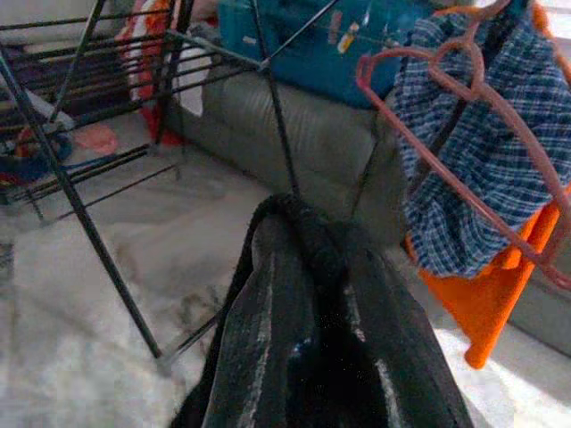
Distance, the point at (5, 252) to the point at (26, 351)? Answer in millimeters.
~337 millimeters

What's the depth of the point at (415, 126) in this frame? Answer in millimeters.
~628 millimeters

farther from camera: the point at (548, 201) or the point at (153, 394)?
the point at (153, 394)

Quick one: depth of the point at (510, 93)? Answer in millimeters.
~473 millimeters

